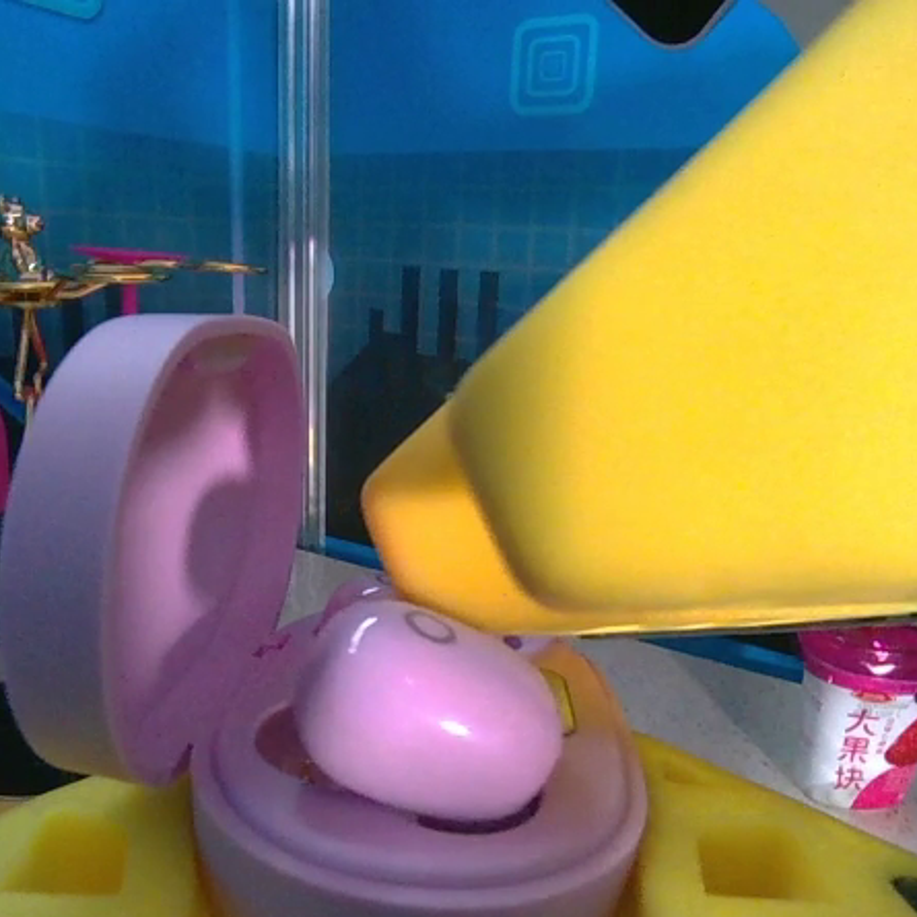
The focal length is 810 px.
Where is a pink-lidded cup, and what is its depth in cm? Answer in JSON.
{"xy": [876, 685], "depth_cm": 44.4}
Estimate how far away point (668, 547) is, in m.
0.04
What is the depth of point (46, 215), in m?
0.61
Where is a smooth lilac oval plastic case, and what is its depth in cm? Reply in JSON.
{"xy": [464, 866], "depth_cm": 5.4}
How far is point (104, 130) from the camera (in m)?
0.64
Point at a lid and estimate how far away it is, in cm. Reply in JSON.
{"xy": [153, 514], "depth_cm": 7.5}
